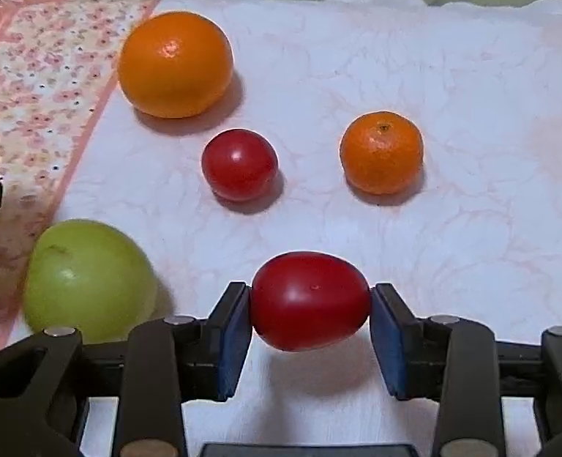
Pixel [312, 267] is at a depth of 137 mm.
The camera sees pixel [558, 75] at a depth of 266 mm.
Pixel [118, 14] appears at a camera distance of 322 mm.
The depth of pixel [377, 73] is 275 mm.
The range from the camera to pixel [418, 116] is 257 mm.
Pixel [124, 102] lies at roughly 278 mm from the camera.
In camera coordinates, pixel [34, 271] has a depth of 179 mm.
